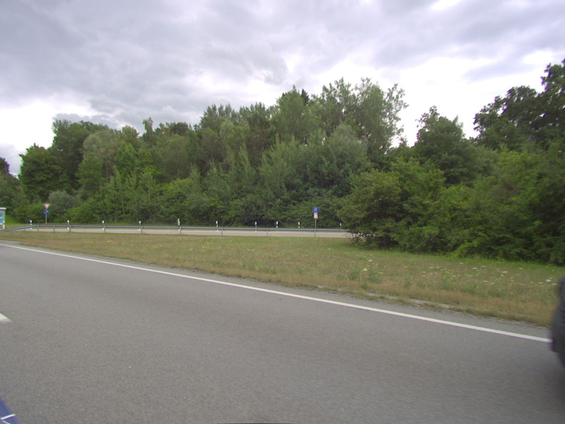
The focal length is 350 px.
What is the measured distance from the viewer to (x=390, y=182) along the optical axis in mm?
18861

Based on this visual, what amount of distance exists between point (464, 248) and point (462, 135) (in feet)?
93.2

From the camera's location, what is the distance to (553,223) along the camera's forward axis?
48.1 ft

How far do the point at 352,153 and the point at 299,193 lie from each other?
8115 millimetres

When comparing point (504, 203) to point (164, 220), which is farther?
point (164, 220)

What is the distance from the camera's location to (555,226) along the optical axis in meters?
15.0

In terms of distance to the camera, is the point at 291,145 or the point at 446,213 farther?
the point at 291,145

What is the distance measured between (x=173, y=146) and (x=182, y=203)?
15.0 m

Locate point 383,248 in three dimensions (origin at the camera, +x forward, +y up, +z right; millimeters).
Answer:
(21110, -2053, 5888)

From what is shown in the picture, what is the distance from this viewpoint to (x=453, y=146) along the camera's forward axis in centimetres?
4085

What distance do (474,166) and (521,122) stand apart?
33.4 m

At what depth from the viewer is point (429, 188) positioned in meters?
18.8

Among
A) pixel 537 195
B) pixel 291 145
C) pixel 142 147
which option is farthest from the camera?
pixel 142 147

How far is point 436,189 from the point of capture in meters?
18.9

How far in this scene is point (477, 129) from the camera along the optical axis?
2840 inches

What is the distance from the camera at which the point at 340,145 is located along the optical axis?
48128 mm

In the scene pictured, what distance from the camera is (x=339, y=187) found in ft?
145

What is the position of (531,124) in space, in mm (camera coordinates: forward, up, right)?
(62488, 14395, 41795)

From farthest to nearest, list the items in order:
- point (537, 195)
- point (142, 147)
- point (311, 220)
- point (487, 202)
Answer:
point (142, 147)
point (311, 220)
point (487, 202)
point (537, 195)

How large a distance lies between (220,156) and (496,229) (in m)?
55.0

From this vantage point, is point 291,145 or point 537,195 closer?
point 537,195

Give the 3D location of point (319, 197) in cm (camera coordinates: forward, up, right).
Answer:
(4577, 180, 470)

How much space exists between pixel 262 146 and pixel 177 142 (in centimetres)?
1550
